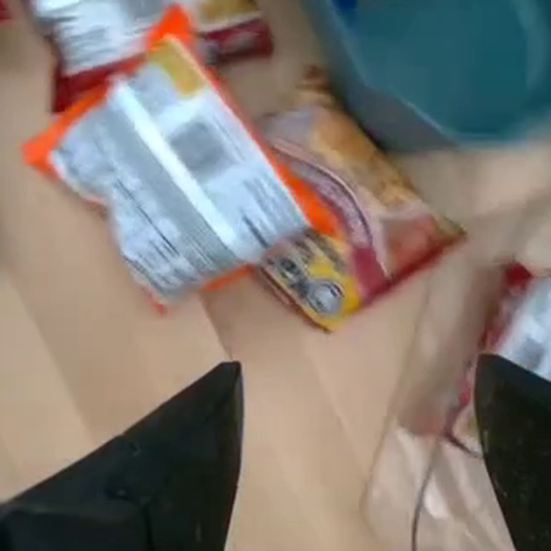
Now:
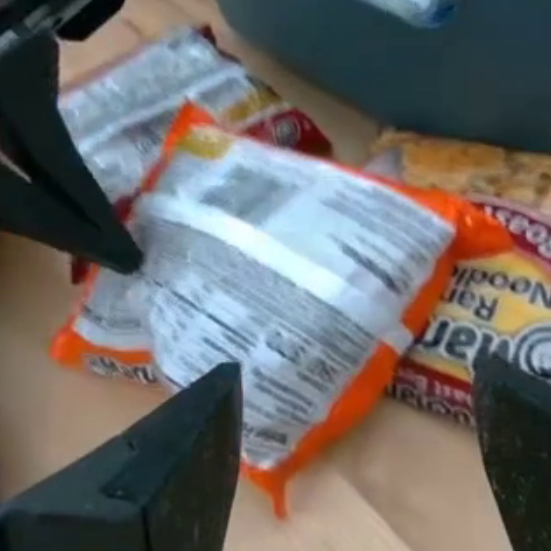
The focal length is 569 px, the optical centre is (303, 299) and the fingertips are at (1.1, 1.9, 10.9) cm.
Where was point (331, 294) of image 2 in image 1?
[228, 241]
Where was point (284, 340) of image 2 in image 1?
[196, 258]
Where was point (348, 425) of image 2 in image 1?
[214, 287]
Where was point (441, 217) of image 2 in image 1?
[306, 217]
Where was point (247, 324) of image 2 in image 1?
[177, 242]
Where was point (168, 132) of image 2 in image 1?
[153, 28]
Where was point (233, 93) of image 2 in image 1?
out of view
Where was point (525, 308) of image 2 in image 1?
[327, 267]
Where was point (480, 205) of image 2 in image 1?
[338, 191]
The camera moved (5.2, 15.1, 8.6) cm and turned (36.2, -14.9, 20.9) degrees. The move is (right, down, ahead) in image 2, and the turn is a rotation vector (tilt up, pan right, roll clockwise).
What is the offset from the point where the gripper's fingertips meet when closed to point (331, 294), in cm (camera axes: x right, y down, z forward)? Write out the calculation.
In image 1: (228, 241)
Lens distortion: small
With the camera's turn undone = (228, 241) rotated by (-36.2, 14.9, -20.9) degrees = (435, 633)
Parallax in y = 633 - 294 = 339 px
Pixels from centre = 633 - 299 = 334 px
Depth = (focal length × move down - pixels from centre × move ahead) / parallax = (569 × 15.1 - 334 × 8.6) / 339 = (8591.9 - 2872.4) / 339 = 5719.5 / 339 = 16.9 cm
Right of the camera = (x - centre x) × depth / focal length = (331 - 303) × 16.9 / 569 = 0.8 cm
Down from the camera = (y - centre y) × depth / focal length = (294 - 299) × 16.9 / 569 = -0.1 cm
From the fingertips = (right, down, depth) - fingertips = (0.8, -0.1, 16.9) - (1.1, 1.9, 10.9) = (-0.3, -2.0, 6.0) cm
Between the fingers? no
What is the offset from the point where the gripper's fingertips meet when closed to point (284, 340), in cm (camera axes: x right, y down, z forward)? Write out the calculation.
In image 1: (196, 258)
Lens distortion: small
With the camera's turn undone = (196, 258) rotated by (-36.2, 14.9, -20.9) degrees = (408, 668)
Parallax in y = 668 - 340 = 328 px
Pixels from centre = 668 - 299 = 369 px
Depth = (focal length × move down - pixels from centre × move ahead) / parallax = (569 × 15.1 - 369 × 8.6) / 328 = (8591.9 - 3173.4) / 328 = 5418.5 / 328 = 16.5 cm
Right of the camera = (x - centre x) × depth / focal length = (284 - 303) × 16.5 / 569 = -0.6 cm
Down from the camera = (y - centre y) × depth / focal length = (340 - 299) × 16.5 / 569 = 1.2 cm
From the fingertips = (right, down, depth) - fingertips = (-0.6, 1.2, 16.5) - (1.1, 1.9, 10.9) = (-1.7, -0.7, 5.6) cm
Between the fingers? no
